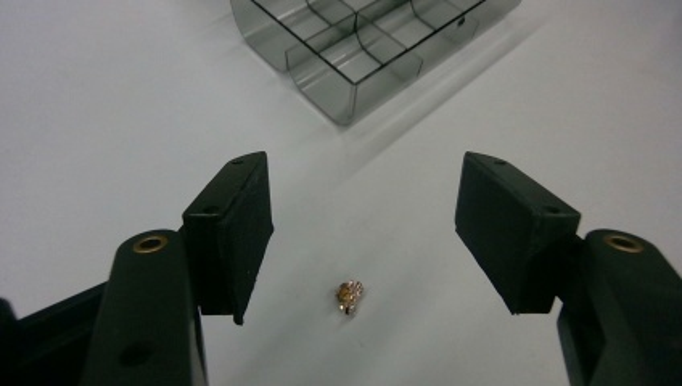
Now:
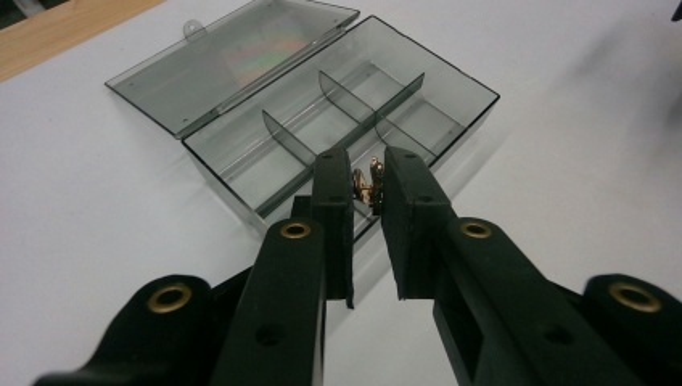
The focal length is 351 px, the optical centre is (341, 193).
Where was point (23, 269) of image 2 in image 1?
[66, 98]
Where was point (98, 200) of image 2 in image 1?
[138, 49]
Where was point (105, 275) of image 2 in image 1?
[142, 108]
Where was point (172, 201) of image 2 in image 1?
[209, 54]
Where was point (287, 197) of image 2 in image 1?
[320, 52]
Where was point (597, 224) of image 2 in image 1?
[636, 100]
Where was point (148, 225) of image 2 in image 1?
[185, 71]
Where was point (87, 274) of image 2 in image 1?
[125, 105]
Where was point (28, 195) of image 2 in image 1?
[72, 41]
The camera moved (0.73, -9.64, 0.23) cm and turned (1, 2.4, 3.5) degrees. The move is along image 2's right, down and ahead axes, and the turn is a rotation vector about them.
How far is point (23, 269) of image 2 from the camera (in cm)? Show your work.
In image 1: (66, 98)
Lens distortion: small
Corrected for the turn = (66, 98) rotated by (-1, -2.4, -3.5) degrees = (37, 119)
Parallax in y = 119 - 269 = -150 px
Pixels from centre = 119 - 193 = -74 px
Depth = (focal length * move down - pixels from centre * move ahead) / parallax = (351 * (-9.64) - (-74) * 0.23) / (-150) = (-3383.64 - (-17.02)) / (-150) = -3366.62 / (-150) = 22.4 cm
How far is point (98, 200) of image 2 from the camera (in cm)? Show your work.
In image 1: (138, 49)
Lens distortion: small
Corrected for the turn = (138, 49) rotated by (-1, -2.4, -3.5) degrees = (111, 66)
Parallax in y = 66 - 200 = -134 px
Pixels from centre = 66 - 193 = -127 px
Depth = (focal length * move down - pixels from centre * move ahead) / parallax = (351 * (-9.64) - (-127) * 0.23) / (-134) = (-3383.64 - (-29.21)) / (-134) = -3354.43 / (-134) = 25.0 cm
